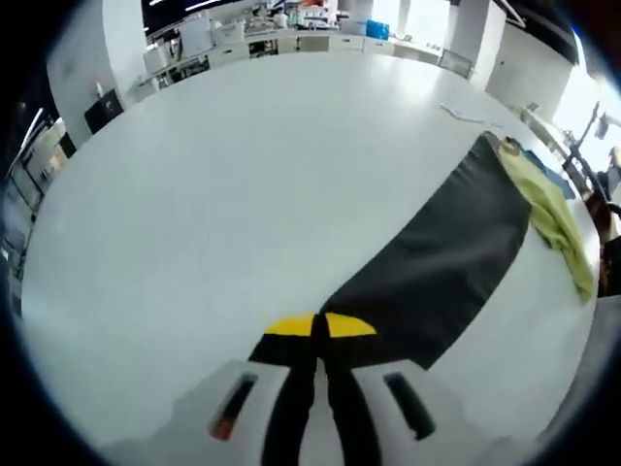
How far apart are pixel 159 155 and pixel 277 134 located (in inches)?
7.92

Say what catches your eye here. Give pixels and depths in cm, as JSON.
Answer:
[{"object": "dark sleeve", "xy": [438, 262], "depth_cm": 13.9}]

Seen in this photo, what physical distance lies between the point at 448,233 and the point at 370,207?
7.7cm

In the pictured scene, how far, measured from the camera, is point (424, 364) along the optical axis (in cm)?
10.2

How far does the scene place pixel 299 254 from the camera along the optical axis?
15.7 centimetres

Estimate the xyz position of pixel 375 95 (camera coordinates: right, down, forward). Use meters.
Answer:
(0.111, -0.253, 0.320)

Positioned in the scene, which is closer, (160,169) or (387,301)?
(387,301)

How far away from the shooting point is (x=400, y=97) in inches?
12.79

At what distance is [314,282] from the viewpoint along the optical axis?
146 mm

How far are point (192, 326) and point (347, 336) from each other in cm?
12.5

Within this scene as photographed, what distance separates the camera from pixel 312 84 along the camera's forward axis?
33.9cm

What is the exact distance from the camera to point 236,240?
0.538ft

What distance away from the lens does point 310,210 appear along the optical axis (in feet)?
0.583

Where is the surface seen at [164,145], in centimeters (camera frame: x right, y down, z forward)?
(-26.1, -14.1, 25.2)

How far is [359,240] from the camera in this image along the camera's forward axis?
0.162m

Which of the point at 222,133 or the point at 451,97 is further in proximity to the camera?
the point at 451,97

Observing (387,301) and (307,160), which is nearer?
(387,301)

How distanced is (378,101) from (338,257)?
305 millimetres
